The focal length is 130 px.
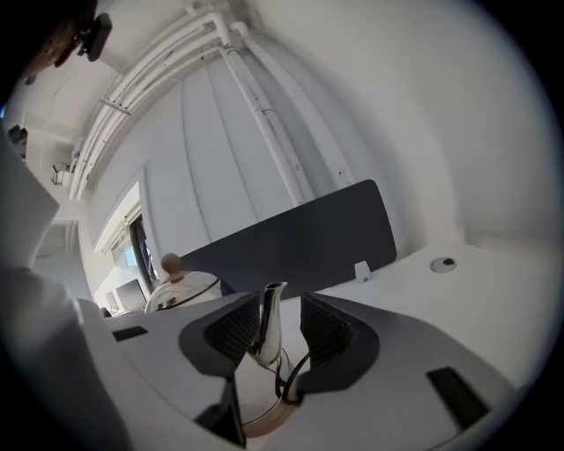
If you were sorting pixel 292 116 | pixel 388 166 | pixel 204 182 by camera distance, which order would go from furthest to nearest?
1. pixel 204 182
2. pixel 292 116
3. pixel 388 166

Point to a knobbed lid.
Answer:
(181, 286)

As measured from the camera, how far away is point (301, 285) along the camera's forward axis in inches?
13.12

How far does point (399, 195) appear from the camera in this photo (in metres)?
0.499

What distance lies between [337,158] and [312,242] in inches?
15.59

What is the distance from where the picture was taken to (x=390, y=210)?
550 mm

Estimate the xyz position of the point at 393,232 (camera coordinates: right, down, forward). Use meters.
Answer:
(0.563, 0.030, 0.549)

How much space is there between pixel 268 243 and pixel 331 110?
0.798 metres

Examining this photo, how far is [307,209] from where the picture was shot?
31.2 cm

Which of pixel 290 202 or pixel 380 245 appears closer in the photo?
pixel 380 245

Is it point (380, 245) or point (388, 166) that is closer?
point (380, 245)

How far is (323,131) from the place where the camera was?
50.2cm

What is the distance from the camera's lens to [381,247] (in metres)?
0.290

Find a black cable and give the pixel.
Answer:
(296, 373)

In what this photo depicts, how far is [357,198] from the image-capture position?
29.1 cm

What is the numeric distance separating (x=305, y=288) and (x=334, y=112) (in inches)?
34.19

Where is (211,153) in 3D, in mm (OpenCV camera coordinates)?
(-406, -422, 668)

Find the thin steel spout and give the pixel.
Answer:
(265, 338)

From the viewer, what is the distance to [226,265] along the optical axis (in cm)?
36.7

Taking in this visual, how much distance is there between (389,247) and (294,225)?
255 millimetres
